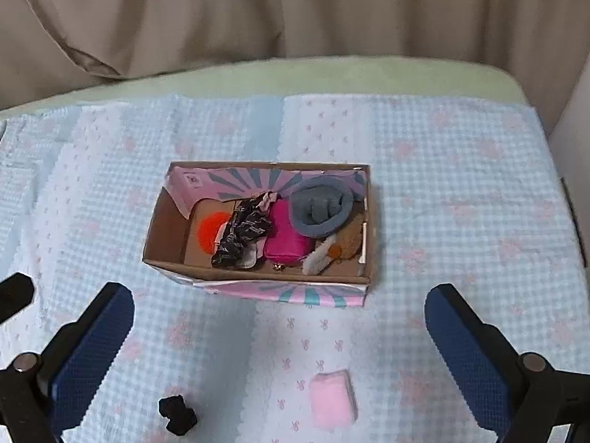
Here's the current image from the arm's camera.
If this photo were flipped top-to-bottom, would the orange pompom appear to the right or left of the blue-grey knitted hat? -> Left.
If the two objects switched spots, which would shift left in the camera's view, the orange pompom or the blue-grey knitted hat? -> The blue-grey knitted hat.
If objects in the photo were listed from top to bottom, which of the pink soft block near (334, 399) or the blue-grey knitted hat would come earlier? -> The blue-grey knitted hat.
